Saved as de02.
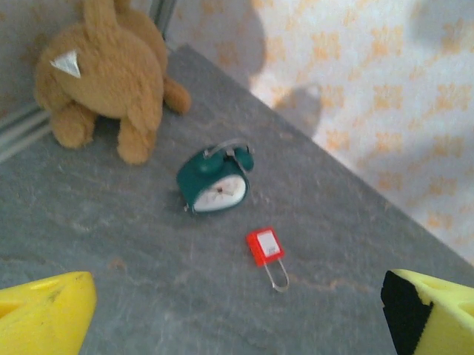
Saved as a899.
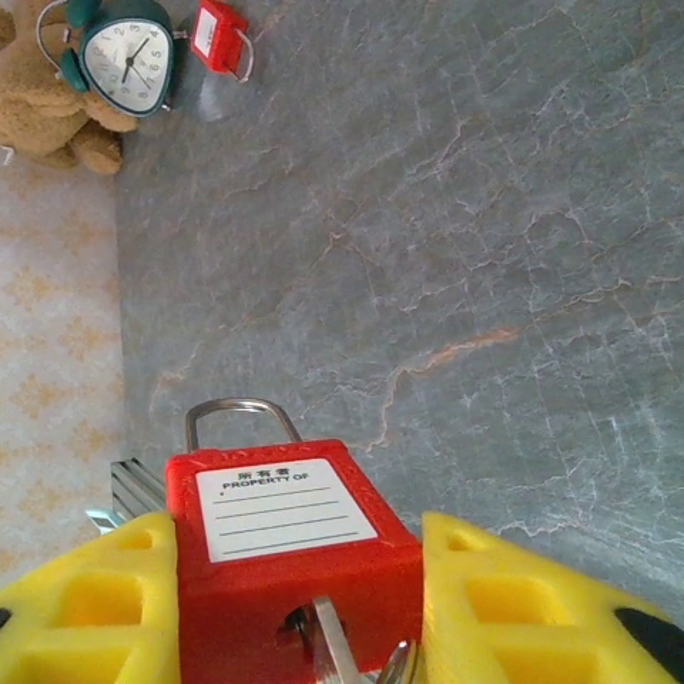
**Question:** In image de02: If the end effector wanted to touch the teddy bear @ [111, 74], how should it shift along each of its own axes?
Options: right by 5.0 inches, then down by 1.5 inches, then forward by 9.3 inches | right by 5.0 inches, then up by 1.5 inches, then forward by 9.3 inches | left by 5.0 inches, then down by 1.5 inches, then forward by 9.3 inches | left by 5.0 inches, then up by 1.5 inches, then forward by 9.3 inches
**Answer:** left by 5.0 inches, then up by 1.5 inches, then forward by 9.3 inches

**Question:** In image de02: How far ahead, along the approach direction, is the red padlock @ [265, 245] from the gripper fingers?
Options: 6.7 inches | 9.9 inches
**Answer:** 9.9 inches

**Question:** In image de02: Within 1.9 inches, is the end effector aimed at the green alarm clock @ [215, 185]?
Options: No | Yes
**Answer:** No

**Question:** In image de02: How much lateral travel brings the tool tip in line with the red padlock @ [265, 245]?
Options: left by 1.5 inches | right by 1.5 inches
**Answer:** right by 1.5 inches

